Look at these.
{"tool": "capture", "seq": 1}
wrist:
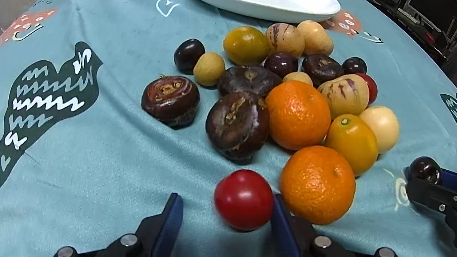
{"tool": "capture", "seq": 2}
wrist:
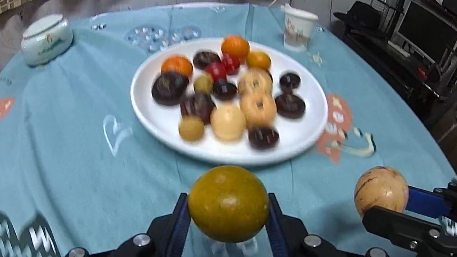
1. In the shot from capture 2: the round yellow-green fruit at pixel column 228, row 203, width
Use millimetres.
For the round yellow-green fruit at pixel column 228, row 203, the width is 38mm.
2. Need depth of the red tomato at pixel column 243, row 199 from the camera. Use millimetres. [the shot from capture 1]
The red tomato at pixel column 243, row 199 sits 100mm from the camera.
